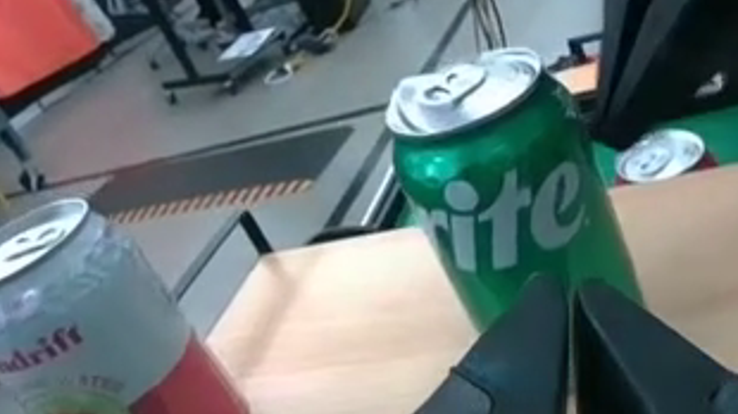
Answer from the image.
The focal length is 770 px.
The pink-and-white can at <86, 343> and the green Sprite can at <503, 191> are six inches apart.
Between the green Sprite can at <503, 191> and the surface at <220, 155>, the lens is nearest to the green Sprite can at <503, 191>.
The distance between the lens and the pink-and-white can at <86, 343> is twelve inches.
